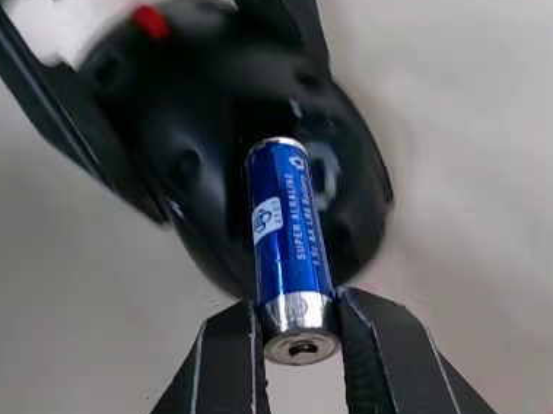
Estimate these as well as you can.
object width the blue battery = 1.3 cm
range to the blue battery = 10.8 cm
